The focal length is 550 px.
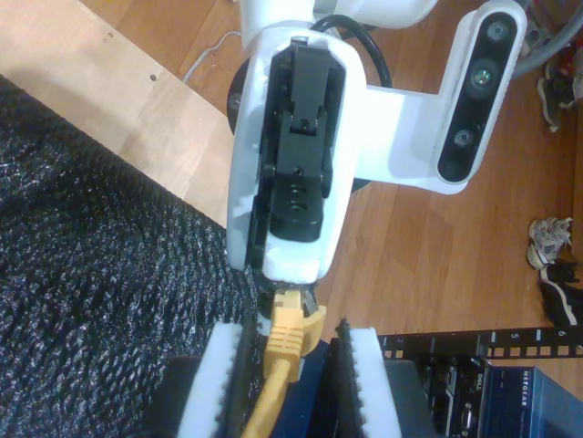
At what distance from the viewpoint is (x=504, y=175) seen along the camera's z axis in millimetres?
2751

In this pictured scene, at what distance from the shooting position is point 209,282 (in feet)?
1.768

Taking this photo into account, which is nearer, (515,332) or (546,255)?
(515,332)

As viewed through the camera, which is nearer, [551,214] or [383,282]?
[383,282]

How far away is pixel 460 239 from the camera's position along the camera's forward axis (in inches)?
94.10

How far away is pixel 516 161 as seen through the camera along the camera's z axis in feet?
9.385

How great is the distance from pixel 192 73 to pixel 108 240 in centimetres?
124.5

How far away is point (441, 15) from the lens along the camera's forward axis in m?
2.574

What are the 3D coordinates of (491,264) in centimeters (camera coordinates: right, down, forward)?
(87.5, 21.4, 252.6)

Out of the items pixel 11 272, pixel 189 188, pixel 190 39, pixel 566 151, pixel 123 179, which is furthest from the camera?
pixel 566 151

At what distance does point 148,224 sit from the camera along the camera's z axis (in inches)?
19.77

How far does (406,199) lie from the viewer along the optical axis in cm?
218.3

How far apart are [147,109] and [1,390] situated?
34.0 centimetres

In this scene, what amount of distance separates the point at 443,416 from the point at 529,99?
295.8 cm

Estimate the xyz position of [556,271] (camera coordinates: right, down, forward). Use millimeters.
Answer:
(1298, 274, 2815)

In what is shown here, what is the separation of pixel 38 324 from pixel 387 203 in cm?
175.8

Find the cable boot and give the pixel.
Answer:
(283, 338)

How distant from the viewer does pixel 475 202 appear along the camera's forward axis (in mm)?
2520
